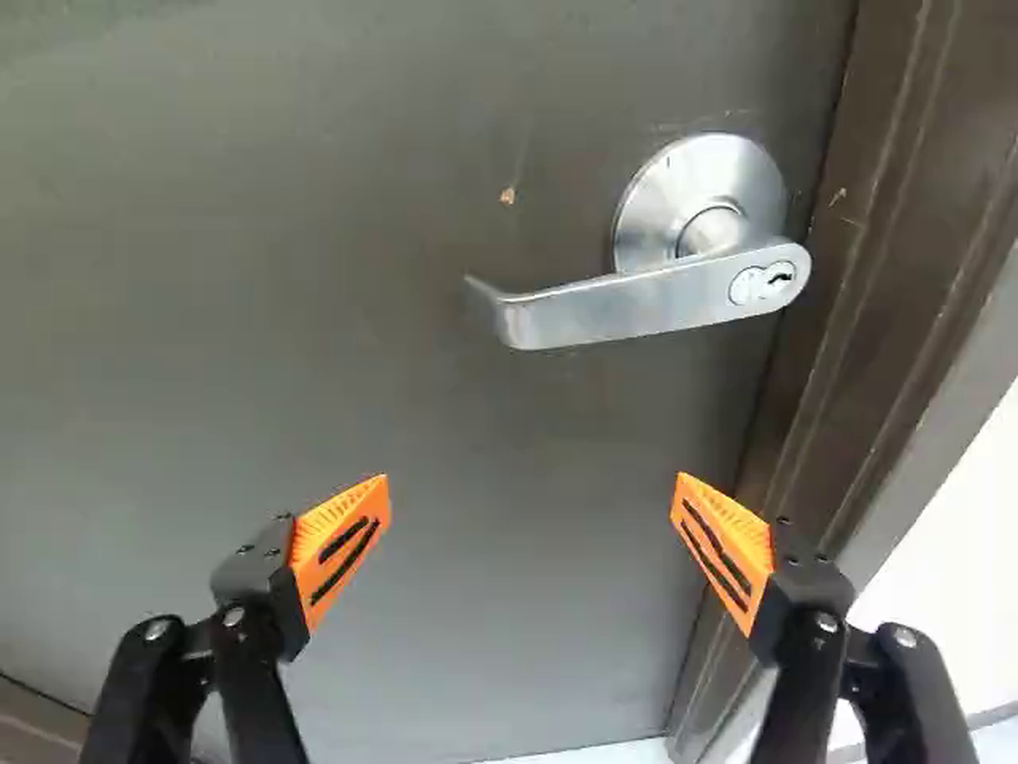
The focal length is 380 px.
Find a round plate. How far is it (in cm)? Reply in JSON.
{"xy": [705, 171], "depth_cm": 17.1}
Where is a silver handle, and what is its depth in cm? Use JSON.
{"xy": [702, 258], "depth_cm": 14.1}
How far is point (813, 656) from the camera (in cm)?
9.4
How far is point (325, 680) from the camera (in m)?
0.393
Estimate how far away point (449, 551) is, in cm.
31.6
